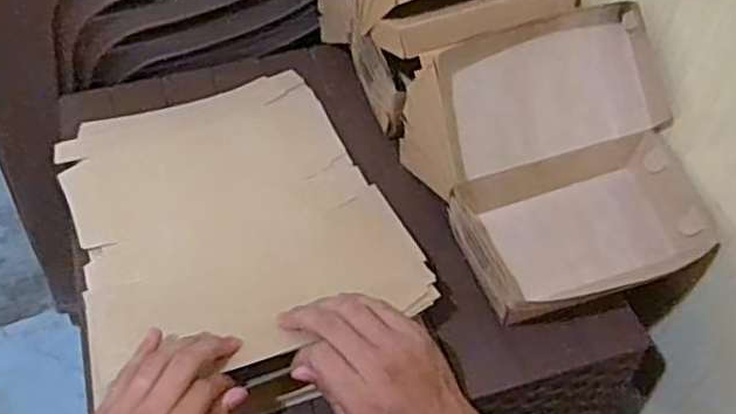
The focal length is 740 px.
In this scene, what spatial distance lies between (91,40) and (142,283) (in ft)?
1.039

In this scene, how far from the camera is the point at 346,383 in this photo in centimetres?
51.4

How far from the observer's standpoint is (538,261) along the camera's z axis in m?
0.636

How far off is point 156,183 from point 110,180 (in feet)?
0.140

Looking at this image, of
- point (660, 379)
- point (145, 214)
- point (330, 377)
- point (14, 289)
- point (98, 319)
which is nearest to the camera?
point (330, 377)

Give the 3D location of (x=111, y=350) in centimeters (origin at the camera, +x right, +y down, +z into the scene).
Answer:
(-19.6, 10.9, 56.3)

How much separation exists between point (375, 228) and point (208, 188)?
6.43 inches

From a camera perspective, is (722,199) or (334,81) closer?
(722,199)

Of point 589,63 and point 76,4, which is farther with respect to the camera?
point 76,4

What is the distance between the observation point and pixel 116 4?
2.563 ft

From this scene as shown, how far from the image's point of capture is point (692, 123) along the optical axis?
1.991ft

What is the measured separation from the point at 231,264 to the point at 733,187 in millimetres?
402

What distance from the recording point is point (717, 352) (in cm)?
64.9

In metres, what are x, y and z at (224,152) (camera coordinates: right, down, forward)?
(-0.139, -0.053, 0.710)

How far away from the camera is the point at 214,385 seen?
0.512m

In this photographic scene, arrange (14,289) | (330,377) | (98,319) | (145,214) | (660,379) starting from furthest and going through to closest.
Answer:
(14,289), (660,379), (145,214), (98,319), (330,377)

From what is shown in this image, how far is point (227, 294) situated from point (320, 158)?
17.6 centimetres

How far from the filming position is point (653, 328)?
0.723 metres

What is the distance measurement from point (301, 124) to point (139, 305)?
0.244 m

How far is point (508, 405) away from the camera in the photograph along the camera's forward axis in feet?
2.148

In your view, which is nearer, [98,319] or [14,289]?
[98,319]

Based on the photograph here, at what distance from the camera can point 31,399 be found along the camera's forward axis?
3.881 ft

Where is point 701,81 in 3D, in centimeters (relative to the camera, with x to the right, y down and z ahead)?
(25.8, -9.8, 58.5)
